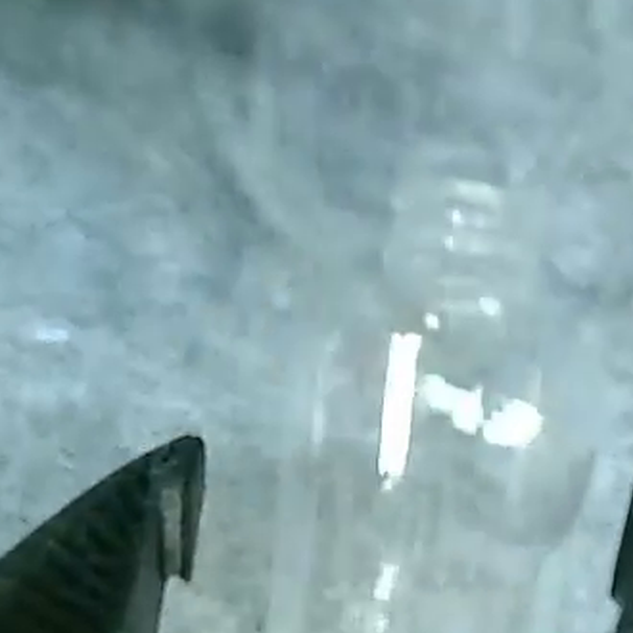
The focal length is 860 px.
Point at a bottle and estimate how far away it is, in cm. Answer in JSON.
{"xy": [434, 492], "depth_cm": 14.2}
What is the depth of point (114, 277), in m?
0.132
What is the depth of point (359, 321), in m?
0.133
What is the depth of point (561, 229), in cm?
12.6
